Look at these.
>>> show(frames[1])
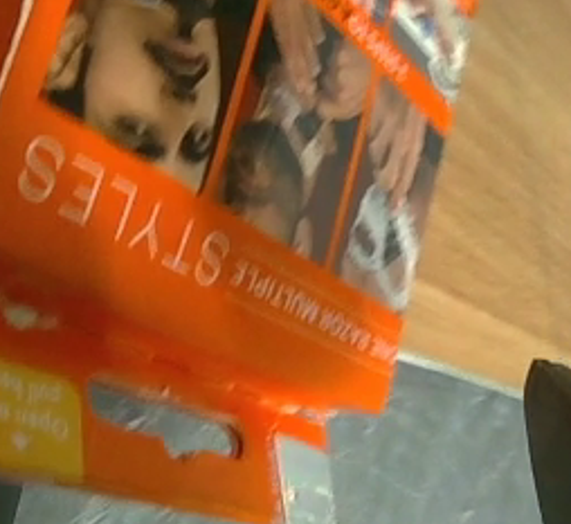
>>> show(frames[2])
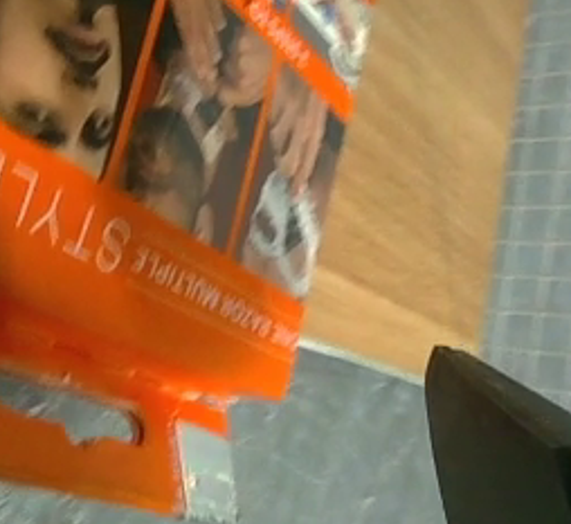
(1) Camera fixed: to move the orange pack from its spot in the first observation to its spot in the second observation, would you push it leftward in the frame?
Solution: yes
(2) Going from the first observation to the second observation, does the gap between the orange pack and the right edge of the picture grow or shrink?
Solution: grow
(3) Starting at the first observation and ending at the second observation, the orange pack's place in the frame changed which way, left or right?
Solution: left
